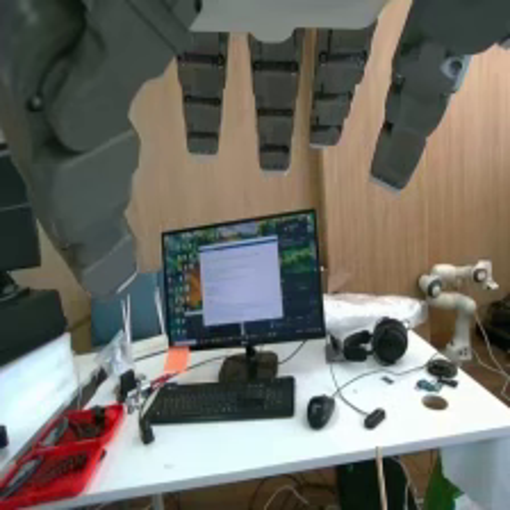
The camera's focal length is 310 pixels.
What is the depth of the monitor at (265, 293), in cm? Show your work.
True span ≈ 53.6 cm
Opposite edges: (167, 301), (319, 290)
Span in pixels = √((319 - 167)² + (301 - 290)²) = 152 px
Distance = focal length × true span / span in pixels = 310 × 53.6 / 152 = 109.3 cm
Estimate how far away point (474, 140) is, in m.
2.704
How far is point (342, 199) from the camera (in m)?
2.579
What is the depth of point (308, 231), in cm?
104.6
